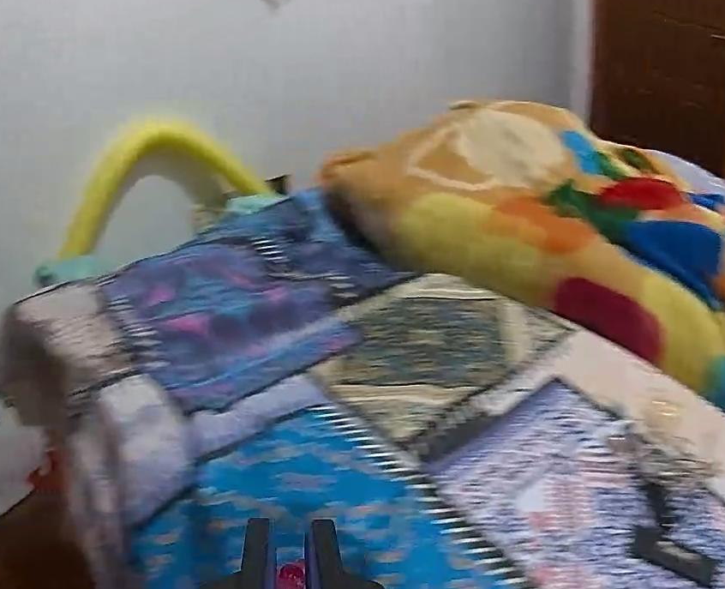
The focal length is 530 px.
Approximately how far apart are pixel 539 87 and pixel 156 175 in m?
1.98

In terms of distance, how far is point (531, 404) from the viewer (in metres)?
0.41

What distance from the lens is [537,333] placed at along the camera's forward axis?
19.76 inches

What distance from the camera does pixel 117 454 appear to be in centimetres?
36.4

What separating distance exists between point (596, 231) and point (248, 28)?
1.05m

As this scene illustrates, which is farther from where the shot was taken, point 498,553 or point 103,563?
point 103,563

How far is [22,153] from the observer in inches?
37.19

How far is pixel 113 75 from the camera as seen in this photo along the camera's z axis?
41.14 inches

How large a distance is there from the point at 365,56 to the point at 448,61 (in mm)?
450

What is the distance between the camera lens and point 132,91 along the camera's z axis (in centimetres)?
109.3

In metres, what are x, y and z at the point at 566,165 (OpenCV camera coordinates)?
(0.315, -0.207, 0.759)

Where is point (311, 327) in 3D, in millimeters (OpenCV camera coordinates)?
(-49, 31, 508)

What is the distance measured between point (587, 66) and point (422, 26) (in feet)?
4.52

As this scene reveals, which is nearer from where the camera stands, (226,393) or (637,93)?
(226,393)

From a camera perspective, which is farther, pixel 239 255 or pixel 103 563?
pixel 239 255

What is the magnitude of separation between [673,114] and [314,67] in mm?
1942

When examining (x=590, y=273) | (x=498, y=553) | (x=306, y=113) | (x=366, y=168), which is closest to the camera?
(x=498, y=553)

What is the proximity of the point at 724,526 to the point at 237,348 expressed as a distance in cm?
43.6

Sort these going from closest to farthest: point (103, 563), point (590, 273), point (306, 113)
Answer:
point (103, 563)
point (590, 273)
point (306, 113)

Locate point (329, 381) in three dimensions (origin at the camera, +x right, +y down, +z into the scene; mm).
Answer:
(-28, 73, 442)

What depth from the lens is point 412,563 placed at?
288mm

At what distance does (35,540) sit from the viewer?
29.77 inches

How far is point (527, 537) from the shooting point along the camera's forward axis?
0.30 m
